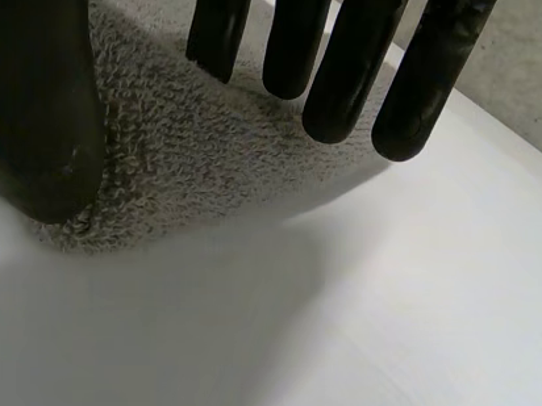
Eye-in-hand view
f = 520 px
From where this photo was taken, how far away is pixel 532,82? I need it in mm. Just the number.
595
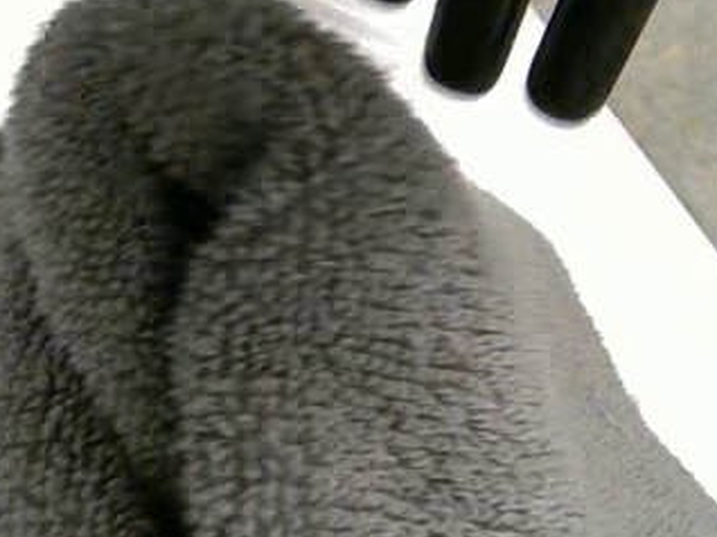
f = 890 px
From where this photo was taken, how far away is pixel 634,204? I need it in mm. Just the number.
648
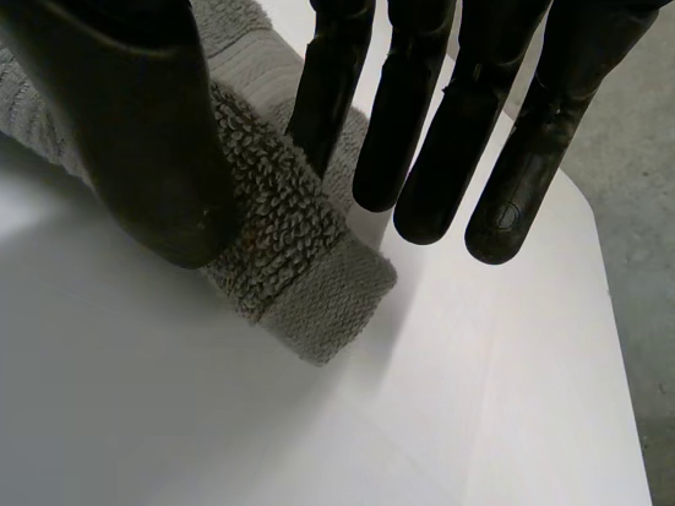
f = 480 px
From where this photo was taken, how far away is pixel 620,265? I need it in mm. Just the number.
640
